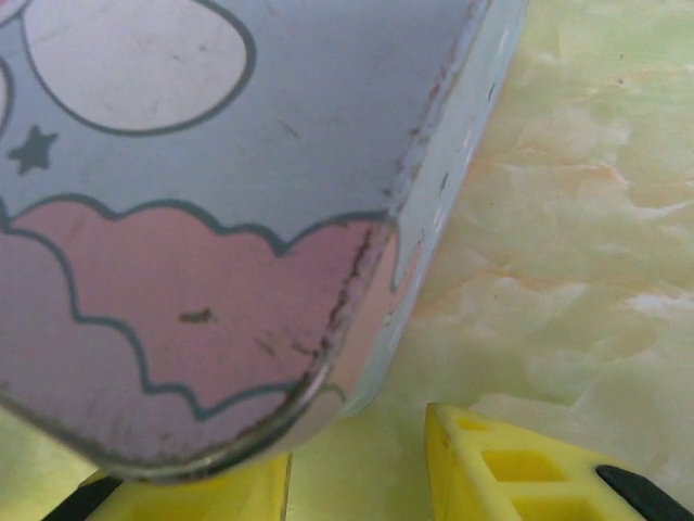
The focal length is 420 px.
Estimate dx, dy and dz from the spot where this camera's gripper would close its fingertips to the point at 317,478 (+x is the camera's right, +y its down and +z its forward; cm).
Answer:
(-0.9, 1.4, 0.5)

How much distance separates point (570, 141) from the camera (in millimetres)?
114

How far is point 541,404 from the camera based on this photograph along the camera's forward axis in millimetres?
95

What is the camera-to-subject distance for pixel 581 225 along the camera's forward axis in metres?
0.107

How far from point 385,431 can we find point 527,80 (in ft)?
0.345

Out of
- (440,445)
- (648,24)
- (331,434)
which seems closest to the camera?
(440,445)

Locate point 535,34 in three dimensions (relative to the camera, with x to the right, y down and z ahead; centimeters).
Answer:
(5.6, -6.9, 12.7)

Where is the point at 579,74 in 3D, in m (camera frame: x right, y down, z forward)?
(0.066, -0.054, 0.121)

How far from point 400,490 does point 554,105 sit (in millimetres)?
109

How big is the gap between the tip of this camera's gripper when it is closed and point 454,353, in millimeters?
29

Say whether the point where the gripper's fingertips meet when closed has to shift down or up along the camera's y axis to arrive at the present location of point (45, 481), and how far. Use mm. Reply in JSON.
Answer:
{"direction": "down", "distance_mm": 20}

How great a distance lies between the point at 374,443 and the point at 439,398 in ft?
0.061

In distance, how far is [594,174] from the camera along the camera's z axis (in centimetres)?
11.0

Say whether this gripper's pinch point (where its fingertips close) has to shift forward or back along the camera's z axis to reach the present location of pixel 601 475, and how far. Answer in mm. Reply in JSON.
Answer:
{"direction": "back", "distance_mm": 32}

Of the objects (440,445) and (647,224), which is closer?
(440,445)

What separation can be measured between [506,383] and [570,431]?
1.6 centimetres

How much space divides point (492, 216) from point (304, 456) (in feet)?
0.252

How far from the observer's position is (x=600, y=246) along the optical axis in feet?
0.342

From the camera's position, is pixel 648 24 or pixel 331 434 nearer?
pixel 331 434

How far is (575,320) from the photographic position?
0.328ft

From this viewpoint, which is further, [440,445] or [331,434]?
[331,434]

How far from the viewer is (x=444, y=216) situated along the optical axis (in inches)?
4.24

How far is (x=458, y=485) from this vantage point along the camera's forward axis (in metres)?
0.067

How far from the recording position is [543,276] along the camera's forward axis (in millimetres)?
104

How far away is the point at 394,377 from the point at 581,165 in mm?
75

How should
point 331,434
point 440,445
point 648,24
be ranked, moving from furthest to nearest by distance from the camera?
point 648,24
point 331,434
point 440,445

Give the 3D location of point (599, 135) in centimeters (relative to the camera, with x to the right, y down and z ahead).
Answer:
(6.8, -3.4, 11.4)
